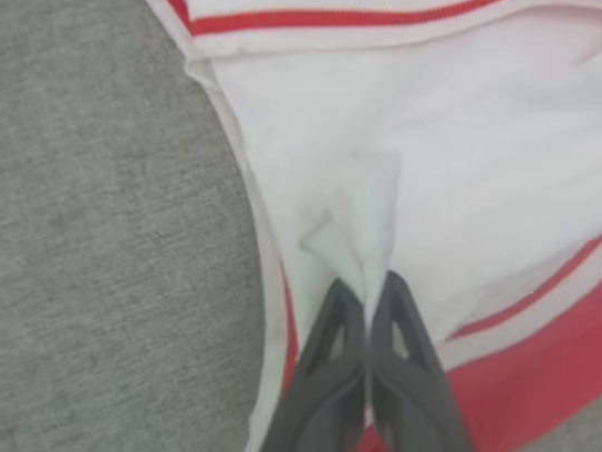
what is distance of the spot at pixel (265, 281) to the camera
13.9 centimeters
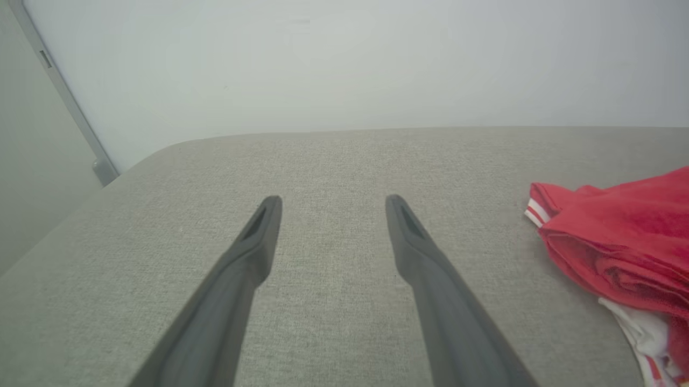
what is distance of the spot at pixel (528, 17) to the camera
48.4 centimeters
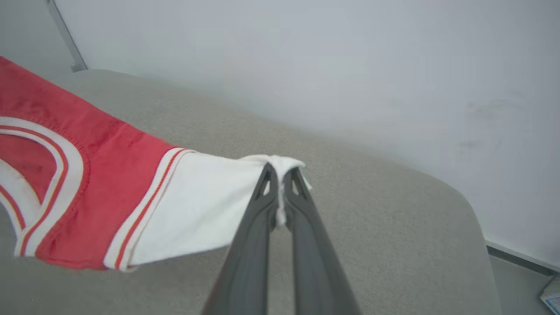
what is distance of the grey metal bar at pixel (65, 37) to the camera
86.1 centimeters
